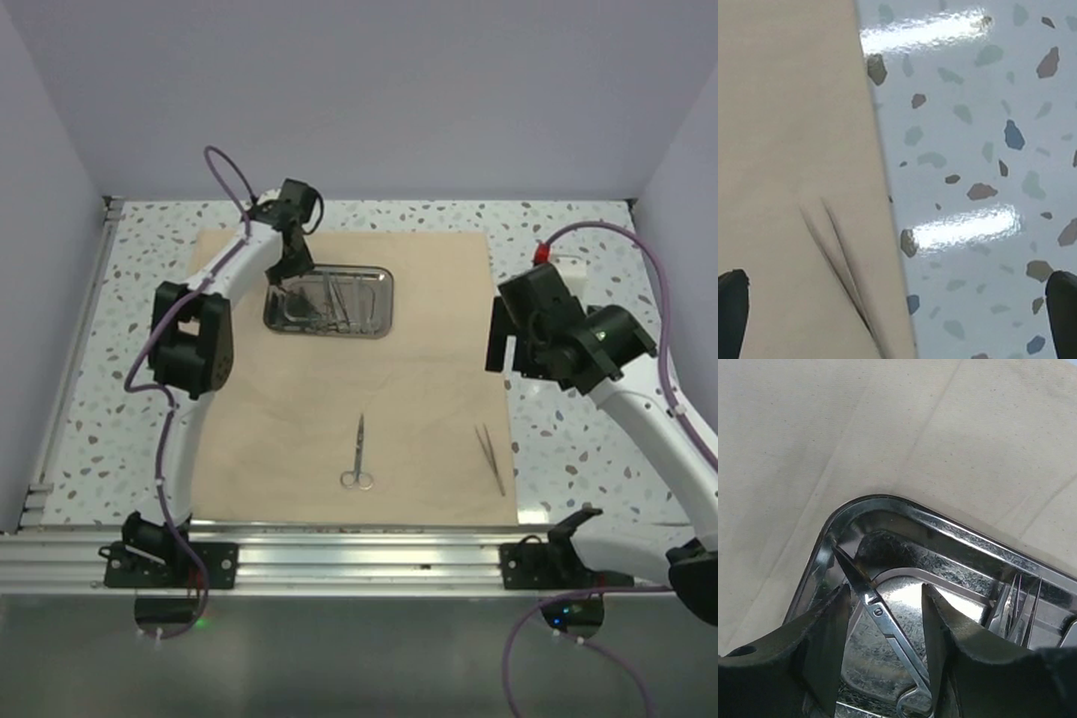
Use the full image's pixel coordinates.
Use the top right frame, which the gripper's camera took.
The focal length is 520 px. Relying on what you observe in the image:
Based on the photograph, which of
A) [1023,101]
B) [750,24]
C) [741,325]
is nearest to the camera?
[741,325]

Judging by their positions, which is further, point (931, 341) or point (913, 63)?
point (931, 341)

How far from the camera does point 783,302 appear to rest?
0.358 metres

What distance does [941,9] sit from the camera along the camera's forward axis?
0.347m

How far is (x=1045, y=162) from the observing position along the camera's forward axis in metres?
0.364

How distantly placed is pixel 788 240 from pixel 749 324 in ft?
0.218

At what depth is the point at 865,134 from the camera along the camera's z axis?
1.149 ft

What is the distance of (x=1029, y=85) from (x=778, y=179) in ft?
0.593

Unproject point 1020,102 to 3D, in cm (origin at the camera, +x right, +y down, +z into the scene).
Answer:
(8.4, -5.2, 35.8)

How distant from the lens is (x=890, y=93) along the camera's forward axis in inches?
13.79

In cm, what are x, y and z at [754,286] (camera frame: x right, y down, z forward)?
(-9.9, 7.4, 35.5)

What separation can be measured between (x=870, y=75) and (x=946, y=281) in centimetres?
15.1

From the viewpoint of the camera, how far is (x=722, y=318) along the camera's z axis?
0.126 metres

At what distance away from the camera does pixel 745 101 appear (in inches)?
13.46

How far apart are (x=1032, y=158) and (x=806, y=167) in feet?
0.509

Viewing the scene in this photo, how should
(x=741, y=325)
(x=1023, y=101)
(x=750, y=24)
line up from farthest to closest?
(x=1023, y=101), (x=750, y=24), (x=741, y=325)

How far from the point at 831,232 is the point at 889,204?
4.4cm

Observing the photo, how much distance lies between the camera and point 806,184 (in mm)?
351

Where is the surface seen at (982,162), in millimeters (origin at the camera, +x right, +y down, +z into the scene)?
(58, -11, 360)

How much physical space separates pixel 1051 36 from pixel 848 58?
136 mm

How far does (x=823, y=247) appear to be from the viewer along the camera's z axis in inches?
14.04

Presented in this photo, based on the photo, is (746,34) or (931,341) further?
(931,341)

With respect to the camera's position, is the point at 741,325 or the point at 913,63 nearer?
the point at 741,325
